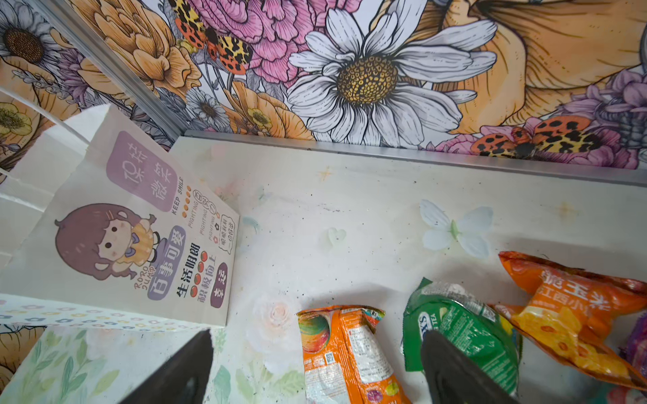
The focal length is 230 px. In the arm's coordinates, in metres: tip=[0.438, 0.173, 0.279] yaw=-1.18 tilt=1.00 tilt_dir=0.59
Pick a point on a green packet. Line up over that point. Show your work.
Green packet: pixel (443, 309)
Spot straight below the gripper: (367, 346)
Offset right in the picture ≈ 0.089 m
Offset up in the picture ≈ 0.033 m
Picture right, in the arm's axes = (cos(yaw), sin(yaw)) = (cos(-1.18), sin(-1.18)) = (0.381, -0.925)
Picture up, in the arm's axes = (-sin(yaw), cos(yaw)) = (0.925, 0.381)
Move = offset right × picture right + offset up × picture up = 0.089 × (0.381, -0.925) + 0.033 × (0.925, 0.381) = (0.064, -0.070) m
Target = tip + move = (0.438, 0.173) + (0.064, -0.070) = (0.502, 0.103) m
Distance to move = √(0.064² + (-0.070)²) = 0.095 m
Lined up before moving (within 0.02 m)? 0.095 ≥ 0.02, so no
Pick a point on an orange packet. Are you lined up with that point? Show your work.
Orange packet: pixel (349, 371)
Spot straight below the gripper: (367, 346)
Offset right in the picture ≈ -0.027 m
Offset up in the picture ≈ -0.026 m
Picture right, in the arm's axes = (cos(yaw), sin(yaw)) = (cos(-1.18), sin(-1.18)) = (0.381, -0.925)
Picture up, in the arm's axes = (-sin(yaw), cos(yaw)) = (0.925, 0.381)
Move = offset right × picture right + offset up × picture up = -0.027 × (0.381, -0.925) + (-0.026) × (0.925, 0.381) = (-0.034, 0.015) m
Target = tip + move = (0.438, 0.173) + (-0.034, 0.015) = (0.404, 0.188) m
Distance to move = √((-0.034)² + 0.015²) = 0.037 m
Lined up (within 0.02 m)? 0.037 ≥ 0.02, so no
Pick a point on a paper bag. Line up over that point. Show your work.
Paper bag: pixel (122, 258)
Spot straight below the gripper: (367, 346)
Offset right in the picture ≈ -0.241 m
Offset up in the picture ≈ 0.080 m
Picture right, in the arm's axes = (cos(yaw), sin(yaw)) = (cos(-1.18), sin(-1.18)) = (0.381, -0.925)
Picture up, in the arm's axes = (-sin(yaw), cos(yaw)) = (0.925, 0.381)
Move = offset right × picture right + offset up × picture up = -0.241 × (0.381, -0.925) + 0.080 × (0.925, 0.381) = (-0.018, 0.253) m
Target = tip + move = (0.438, 0.173) + (-0.018, 0.253) = (0.420, 0.426) m
Distance to move = √((-0.018)² + 0.253²) = 0.254 m
Lined up before moving (within 0.02 m)? 0.254 ≥ 0.02, so no
